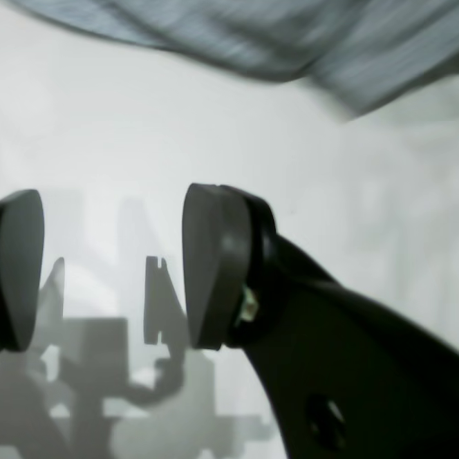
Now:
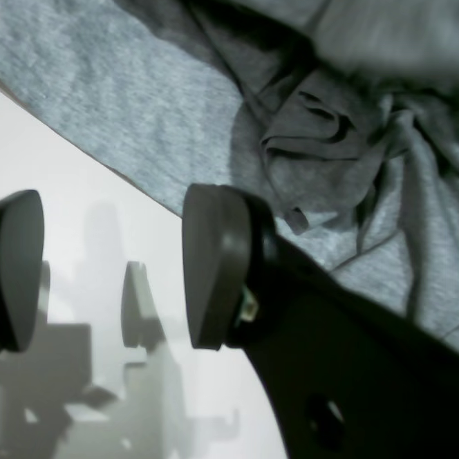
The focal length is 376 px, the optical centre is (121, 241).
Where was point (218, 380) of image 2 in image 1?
hidden
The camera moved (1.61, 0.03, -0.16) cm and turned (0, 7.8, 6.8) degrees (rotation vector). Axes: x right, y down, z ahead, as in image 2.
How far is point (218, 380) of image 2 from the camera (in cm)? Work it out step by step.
In image 1: hidden, so can't triangulate
Depth by eye ~ 23.6 cm
